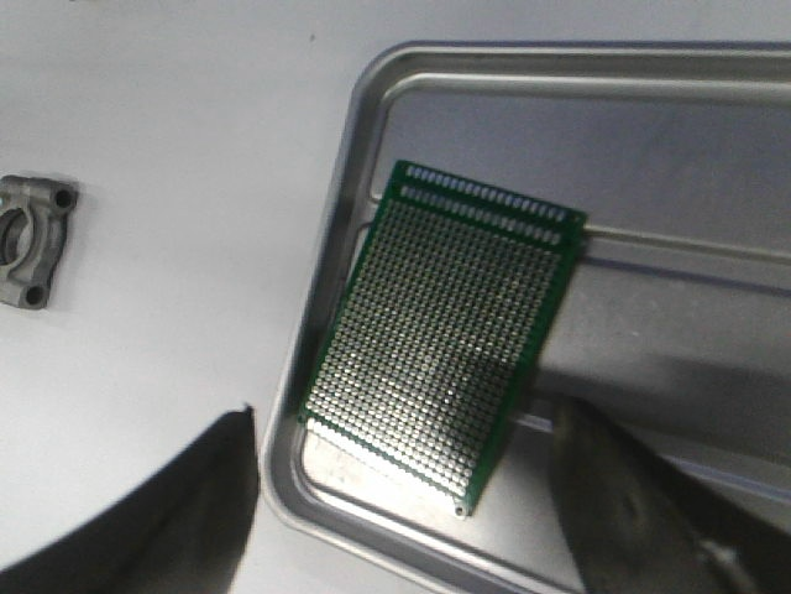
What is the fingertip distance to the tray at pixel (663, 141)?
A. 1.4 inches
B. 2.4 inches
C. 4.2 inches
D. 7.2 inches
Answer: C.
